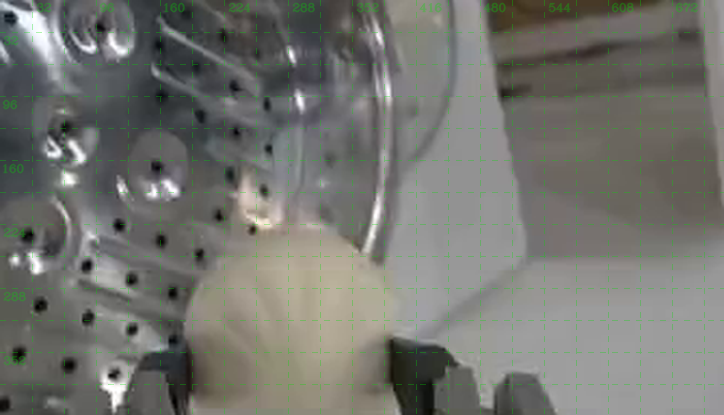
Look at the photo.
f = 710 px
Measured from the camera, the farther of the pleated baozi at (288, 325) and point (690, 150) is point (690, 150).
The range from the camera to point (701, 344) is 589 mm.
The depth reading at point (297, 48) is 393 mm.
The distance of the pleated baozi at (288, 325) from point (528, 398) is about 68 mm.
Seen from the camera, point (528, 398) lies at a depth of 151 mm.
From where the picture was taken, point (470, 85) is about 759 mm away.
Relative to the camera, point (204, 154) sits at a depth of 360 mm.
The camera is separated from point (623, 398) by 542 mm.
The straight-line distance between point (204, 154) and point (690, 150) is 949 mm.
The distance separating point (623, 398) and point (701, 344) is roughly 93 mm.
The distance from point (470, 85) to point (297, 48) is 396 mm.
